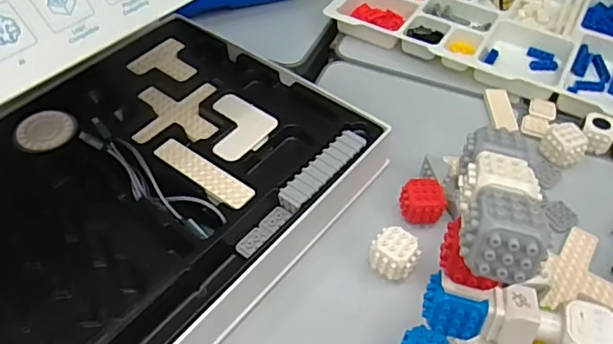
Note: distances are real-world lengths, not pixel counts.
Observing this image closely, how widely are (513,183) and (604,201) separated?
0.298 m

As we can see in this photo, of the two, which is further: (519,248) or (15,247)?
(15,247)

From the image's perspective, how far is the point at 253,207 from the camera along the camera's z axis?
0.447 metres

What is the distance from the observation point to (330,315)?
0.435 metres

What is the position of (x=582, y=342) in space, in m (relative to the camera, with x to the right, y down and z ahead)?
(0.155, 0.096, 0.300)

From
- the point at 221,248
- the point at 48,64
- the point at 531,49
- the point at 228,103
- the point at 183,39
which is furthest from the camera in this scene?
the point at 531,49

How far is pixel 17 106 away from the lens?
50.4cm

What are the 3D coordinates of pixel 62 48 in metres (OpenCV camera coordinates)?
(-0.140, -0.071, 0.308)

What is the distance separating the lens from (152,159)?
1.555ft

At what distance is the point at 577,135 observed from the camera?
1.708ft

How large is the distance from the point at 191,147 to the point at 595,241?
1.211 feet

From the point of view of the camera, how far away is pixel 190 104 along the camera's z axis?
534mm

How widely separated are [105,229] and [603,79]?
0.569 m

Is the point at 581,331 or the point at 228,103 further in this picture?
the point at 228,103

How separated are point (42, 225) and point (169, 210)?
11.3 centimetres

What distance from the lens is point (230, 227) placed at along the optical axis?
1.438 feet

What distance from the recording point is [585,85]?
24.73 inches

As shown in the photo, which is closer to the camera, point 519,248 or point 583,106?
point 519,248

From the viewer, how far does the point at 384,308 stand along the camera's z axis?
43.5 centimetres

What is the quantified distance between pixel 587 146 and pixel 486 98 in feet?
0.380

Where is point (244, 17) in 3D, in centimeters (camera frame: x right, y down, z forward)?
(-8.1, -20.1, 69.6)

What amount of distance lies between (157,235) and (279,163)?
0.122 m

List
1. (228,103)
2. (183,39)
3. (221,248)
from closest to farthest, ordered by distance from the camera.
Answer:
1. (221,248)
2. (228,103)
3. (183,39)
